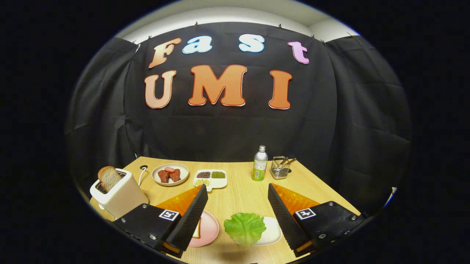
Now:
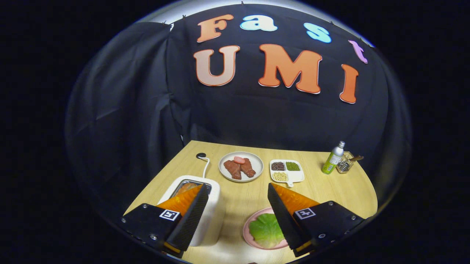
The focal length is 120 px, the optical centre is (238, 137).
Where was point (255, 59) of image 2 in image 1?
[188, 80]
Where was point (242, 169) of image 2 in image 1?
[170, 176]
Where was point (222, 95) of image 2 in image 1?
[163, 116]
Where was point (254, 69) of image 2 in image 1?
[186, 90]
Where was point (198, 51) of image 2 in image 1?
[148, 77]
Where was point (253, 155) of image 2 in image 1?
[183, 166]
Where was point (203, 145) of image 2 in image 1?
[148, 160]
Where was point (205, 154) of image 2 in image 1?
[147, 166]
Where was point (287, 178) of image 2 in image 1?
[208, 184]
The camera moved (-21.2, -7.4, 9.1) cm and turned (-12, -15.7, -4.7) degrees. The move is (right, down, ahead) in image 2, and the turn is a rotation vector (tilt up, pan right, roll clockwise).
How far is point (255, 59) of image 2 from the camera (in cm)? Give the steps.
Match in image 1: (188, 80)
Lens distortion: too large to triangulate
Estimated depth ≈ 53.0 cm
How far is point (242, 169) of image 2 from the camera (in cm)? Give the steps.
Match in image 1: (170, 176)
Lens distortion: too large to triangulate
Estimated depth ≈ 50.1 cm
